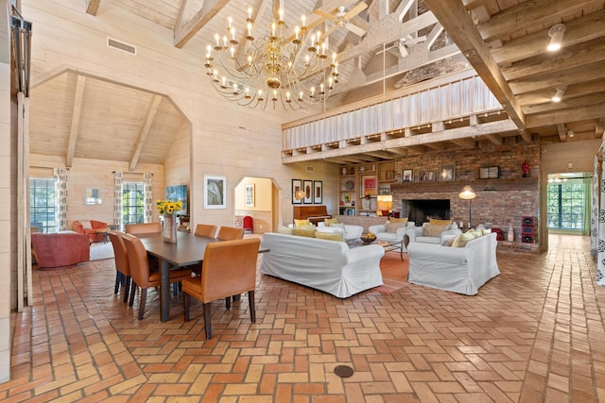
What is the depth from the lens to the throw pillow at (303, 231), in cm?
432.0
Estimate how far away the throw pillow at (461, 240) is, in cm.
388.5
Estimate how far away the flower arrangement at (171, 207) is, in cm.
359.6
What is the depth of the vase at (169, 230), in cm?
349.2
